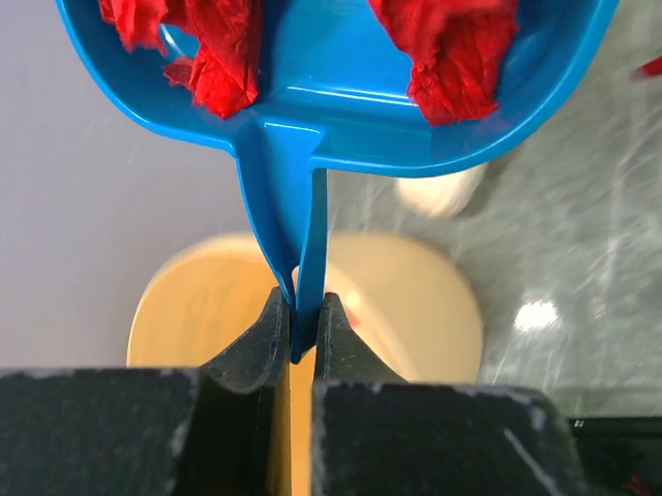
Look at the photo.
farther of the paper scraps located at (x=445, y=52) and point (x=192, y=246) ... point (x=192, y=246)
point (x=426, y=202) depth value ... 362 mm
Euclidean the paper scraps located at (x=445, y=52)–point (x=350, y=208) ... 389 mm
